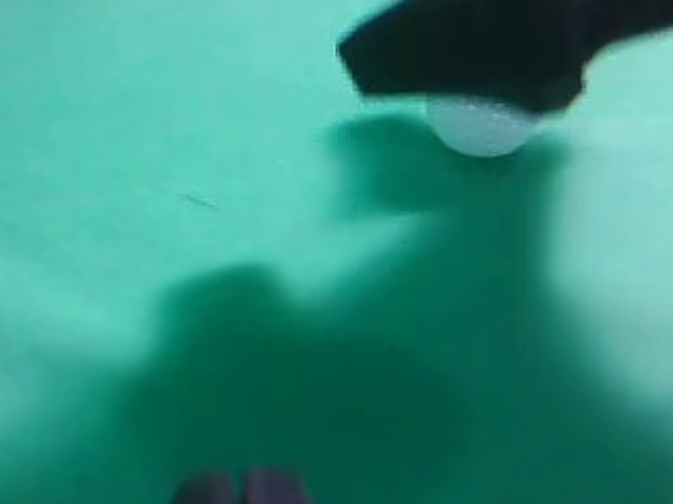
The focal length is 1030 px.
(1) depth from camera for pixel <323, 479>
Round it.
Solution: From the viewpoint of this photo, pixel <323, 479> is 0.27 metres away.
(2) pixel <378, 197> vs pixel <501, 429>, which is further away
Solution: For pixel <378, 197> versus pixel <501, 429>, the deeper object is pixel <378, 197>.
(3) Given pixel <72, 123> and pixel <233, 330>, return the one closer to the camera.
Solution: Weighing pixel <72, 123> against pixel <233, 330> for camera distance, the nearer is pixel <233, 330>.
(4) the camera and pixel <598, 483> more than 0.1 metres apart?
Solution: yep
